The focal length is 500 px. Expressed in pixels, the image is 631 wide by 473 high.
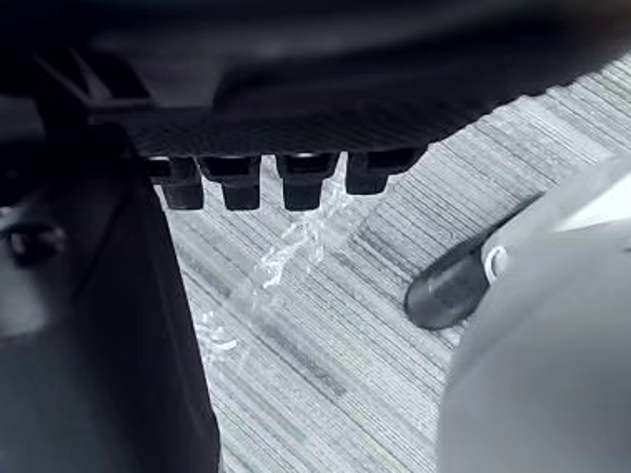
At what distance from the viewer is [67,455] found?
2.04 inches

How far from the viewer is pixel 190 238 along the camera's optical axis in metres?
0.62

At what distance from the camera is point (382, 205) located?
1.954ft

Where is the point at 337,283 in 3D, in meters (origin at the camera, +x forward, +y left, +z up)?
(0.588, -0.025, -0.056)

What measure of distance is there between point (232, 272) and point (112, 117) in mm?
558

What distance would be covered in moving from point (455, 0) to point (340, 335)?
0.55 metres

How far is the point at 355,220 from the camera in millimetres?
597

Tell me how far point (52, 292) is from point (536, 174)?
1.978ft

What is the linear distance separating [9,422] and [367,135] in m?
0.06

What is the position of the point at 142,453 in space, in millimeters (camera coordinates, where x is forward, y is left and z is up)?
(57, 21, -27)

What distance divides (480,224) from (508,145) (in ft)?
0.29

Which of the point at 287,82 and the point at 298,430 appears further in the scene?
the point at 298,430

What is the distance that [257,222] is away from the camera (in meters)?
0.61

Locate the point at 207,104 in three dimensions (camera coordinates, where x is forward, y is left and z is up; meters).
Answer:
(0.055, 0.012, 0.014)

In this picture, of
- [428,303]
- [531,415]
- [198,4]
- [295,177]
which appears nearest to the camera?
[198,4]

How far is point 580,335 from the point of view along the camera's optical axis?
159 mm

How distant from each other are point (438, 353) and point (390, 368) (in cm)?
5.4

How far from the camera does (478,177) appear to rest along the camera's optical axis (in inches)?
23.26

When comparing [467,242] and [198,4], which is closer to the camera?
[198,4]

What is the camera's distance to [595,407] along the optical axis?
149 millimetres

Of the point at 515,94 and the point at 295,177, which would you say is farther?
the point at 295,177

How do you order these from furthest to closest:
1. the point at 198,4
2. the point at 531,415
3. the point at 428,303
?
the point at 428,303 → the point at 531,415 → the point at 198,4

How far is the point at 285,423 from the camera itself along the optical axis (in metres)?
0.57
